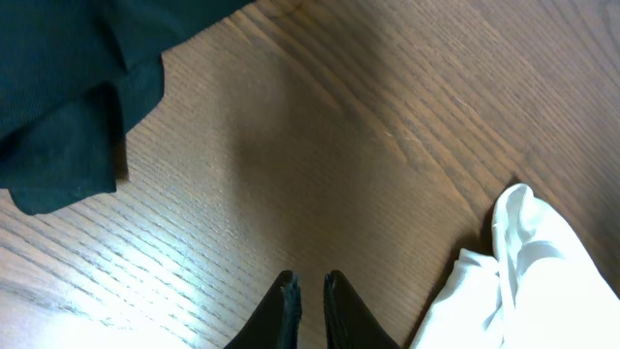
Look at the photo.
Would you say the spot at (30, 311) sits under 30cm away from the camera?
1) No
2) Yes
2
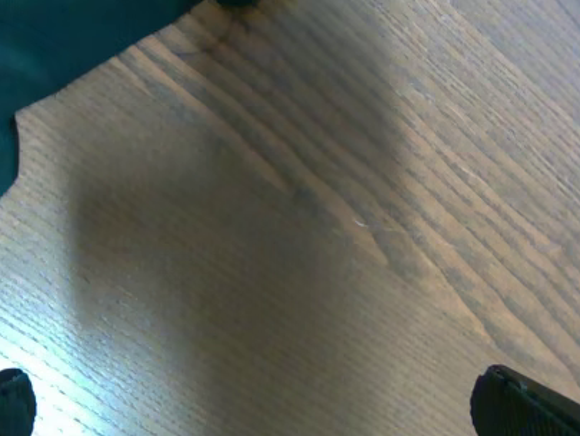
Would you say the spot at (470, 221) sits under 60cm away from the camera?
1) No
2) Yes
2
